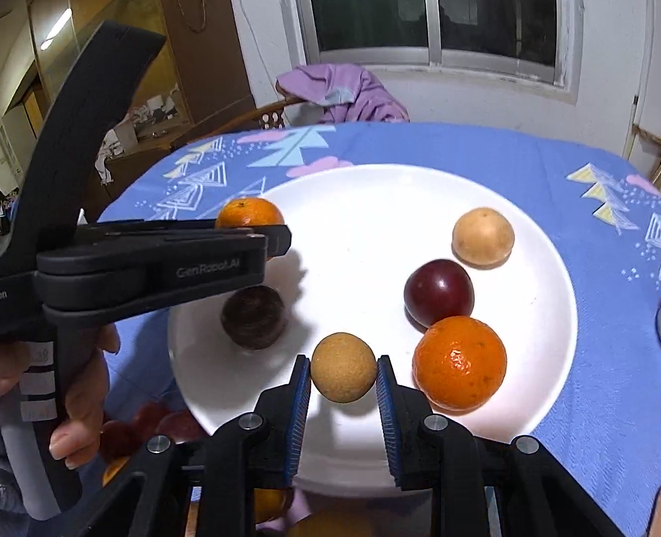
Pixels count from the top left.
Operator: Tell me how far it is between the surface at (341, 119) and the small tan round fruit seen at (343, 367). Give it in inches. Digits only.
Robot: 37.6
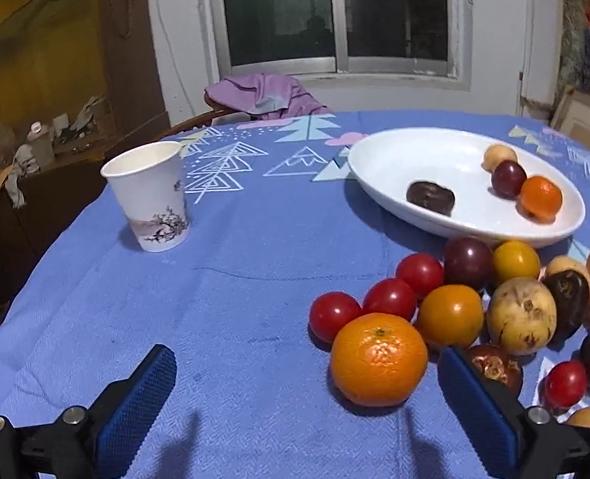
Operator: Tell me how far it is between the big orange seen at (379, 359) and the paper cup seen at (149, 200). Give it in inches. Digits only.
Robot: 8.2
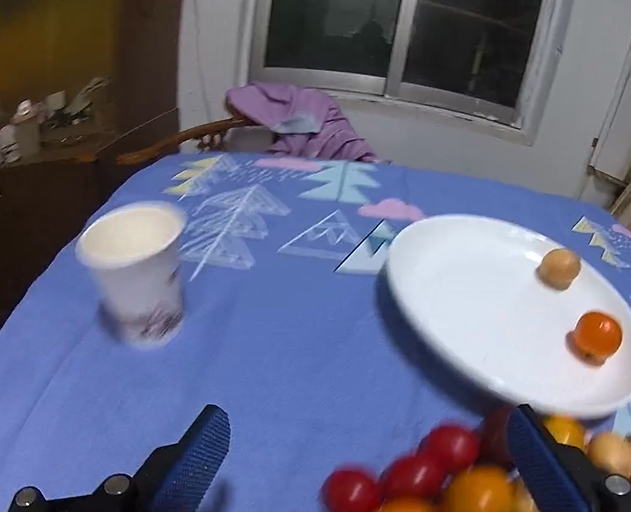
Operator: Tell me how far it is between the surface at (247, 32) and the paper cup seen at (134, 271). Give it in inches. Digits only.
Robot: 51.8
